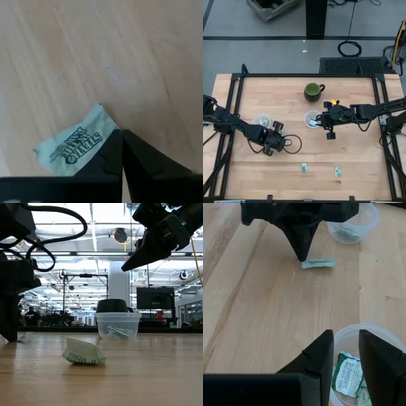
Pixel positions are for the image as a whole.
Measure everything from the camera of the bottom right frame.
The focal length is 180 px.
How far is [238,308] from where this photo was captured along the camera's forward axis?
270 millimetres

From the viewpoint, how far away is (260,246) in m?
0.337

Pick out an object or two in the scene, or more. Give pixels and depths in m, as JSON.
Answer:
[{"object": "cup", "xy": [348, 342], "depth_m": 0.223}]

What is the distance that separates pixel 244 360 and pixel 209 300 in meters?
0.102

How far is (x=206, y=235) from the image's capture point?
33.7 centimetres

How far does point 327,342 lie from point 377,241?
36.7 cm

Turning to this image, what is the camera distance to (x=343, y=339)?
0.708 ft

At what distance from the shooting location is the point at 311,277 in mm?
311

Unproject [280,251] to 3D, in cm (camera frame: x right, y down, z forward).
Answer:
(-4.0, -9.4, 33.5)

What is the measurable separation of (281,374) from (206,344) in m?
0.237

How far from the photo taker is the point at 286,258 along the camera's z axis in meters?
0.328

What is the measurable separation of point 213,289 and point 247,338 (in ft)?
0.309

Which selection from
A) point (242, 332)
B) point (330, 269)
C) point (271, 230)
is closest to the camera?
point (242, 332)

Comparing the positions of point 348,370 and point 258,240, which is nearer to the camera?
point 348,370

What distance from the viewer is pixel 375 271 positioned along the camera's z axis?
1.094 feet

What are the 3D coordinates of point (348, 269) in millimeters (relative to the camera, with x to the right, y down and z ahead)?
(81, -65, 329)

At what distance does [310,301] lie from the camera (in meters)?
0.285

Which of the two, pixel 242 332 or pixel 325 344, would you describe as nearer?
pixel 325 344
